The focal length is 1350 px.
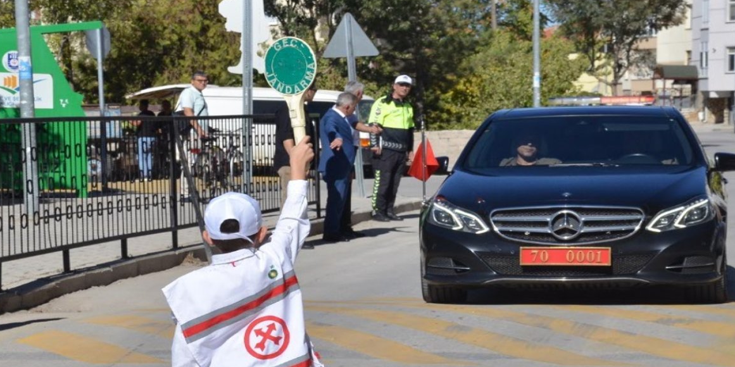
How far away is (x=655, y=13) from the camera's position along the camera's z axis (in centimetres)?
6333

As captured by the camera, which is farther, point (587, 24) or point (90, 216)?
point (587, 24)

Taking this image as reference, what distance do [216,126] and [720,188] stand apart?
219 inches

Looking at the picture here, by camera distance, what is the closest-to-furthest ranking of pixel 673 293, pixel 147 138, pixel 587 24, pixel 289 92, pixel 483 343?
pixel 483 343 < pixel 673 293 < pixel 147 138 < pixel 289 92 < pixel 587 24

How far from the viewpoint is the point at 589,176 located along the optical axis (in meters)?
9.49

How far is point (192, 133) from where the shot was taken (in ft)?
44.2

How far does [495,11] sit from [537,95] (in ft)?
94.7

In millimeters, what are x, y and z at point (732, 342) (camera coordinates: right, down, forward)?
(2137, 928, 7905)

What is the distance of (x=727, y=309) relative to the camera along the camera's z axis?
9.16 meters

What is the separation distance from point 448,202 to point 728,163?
242 centimetres

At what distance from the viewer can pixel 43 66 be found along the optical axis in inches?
810

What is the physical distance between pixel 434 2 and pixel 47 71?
24.6 m

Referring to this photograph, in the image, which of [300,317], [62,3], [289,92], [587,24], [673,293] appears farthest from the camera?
[587,24]

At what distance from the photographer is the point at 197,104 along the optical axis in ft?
56.0

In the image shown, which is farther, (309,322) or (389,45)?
(389,45)

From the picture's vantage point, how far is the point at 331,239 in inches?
596

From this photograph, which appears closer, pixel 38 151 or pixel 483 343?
pixel 483 343

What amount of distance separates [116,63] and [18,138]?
3822 centimetres

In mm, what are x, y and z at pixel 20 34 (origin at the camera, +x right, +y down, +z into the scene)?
(-3761, -1617, 14602)

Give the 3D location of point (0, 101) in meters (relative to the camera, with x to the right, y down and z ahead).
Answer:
(-5.63, -1.26, 20.69)

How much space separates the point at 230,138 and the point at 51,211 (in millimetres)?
3591

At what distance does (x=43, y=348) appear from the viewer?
27.1 ft

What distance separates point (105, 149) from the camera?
11.9 m
